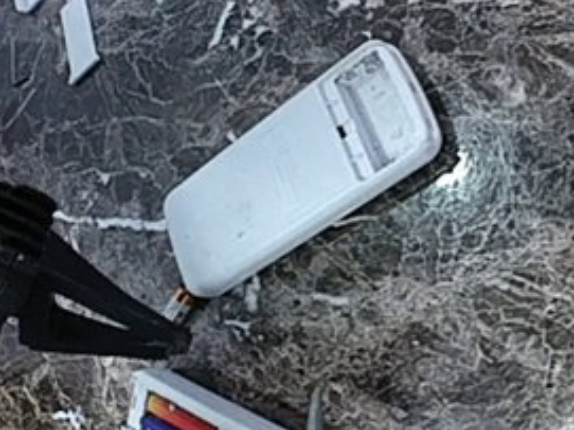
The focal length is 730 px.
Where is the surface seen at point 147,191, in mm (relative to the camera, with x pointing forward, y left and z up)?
(370, 72, 12)

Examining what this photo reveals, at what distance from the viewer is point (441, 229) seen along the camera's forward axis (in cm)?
26.8

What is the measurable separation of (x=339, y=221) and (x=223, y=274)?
0.054m

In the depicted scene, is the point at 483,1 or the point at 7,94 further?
the point at 7,94

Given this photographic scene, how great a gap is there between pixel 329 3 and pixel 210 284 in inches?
5.31

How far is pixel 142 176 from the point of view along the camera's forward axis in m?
0.373

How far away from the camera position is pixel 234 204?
12.08 inches

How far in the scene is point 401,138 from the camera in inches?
10.56

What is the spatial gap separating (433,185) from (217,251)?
0.317ft

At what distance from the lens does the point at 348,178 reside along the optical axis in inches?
10.83

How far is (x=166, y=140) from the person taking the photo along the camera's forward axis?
36.5 cm

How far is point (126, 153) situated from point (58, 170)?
0.210 ft

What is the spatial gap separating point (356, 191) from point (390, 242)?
0.024m

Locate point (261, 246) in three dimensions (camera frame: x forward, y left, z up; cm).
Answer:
(29.6, 1.0, -1.3)

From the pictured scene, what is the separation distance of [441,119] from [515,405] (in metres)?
0.111

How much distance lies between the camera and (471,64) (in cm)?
26.9

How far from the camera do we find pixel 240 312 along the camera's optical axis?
1.055 feet

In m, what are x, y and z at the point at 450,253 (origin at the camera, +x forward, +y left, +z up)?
(0.264, -0.060, -0.014)

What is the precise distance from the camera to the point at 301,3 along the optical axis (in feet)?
1.062
